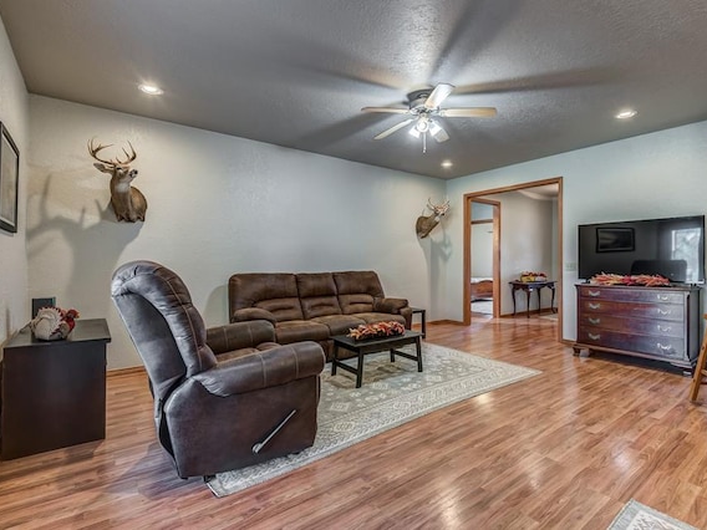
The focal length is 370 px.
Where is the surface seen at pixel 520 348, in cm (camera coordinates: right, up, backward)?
(224, -112, -488)

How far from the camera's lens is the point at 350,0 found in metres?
2.22

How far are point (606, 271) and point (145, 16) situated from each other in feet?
17.1

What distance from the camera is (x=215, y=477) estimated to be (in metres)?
2.12

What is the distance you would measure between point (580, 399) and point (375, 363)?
204 centimetres

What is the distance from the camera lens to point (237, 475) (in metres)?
2.12

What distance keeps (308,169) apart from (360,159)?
89cm

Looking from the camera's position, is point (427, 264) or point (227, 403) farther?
point (427, 264)

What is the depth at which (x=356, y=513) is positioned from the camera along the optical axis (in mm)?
1784

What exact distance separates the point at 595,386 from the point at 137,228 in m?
4.94

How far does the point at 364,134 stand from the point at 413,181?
2.26 metres

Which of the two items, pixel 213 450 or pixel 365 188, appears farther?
pixel 365 188

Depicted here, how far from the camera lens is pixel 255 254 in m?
4.96

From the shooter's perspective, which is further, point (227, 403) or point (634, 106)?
point (634, 106)

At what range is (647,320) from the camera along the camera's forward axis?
3.91 metres

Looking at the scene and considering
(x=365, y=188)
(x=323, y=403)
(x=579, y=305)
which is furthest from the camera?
(x=365, y=188)

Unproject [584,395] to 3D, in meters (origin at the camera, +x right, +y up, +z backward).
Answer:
(2.05, -1.15, -3.21)

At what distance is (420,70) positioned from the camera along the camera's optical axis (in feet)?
9.77

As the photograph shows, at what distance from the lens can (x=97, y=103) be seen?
384 cm

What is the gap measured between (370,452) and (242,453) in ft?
2.52

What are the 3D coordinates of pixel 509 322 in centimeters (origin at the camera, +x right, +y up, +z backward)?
(299, -110, -699)

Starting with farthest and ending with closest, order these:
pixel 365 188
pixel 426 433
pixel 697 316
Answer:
pixel 365 188, pixel 697 316, pixel 426 433

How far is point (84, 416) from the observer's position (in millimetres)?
2580
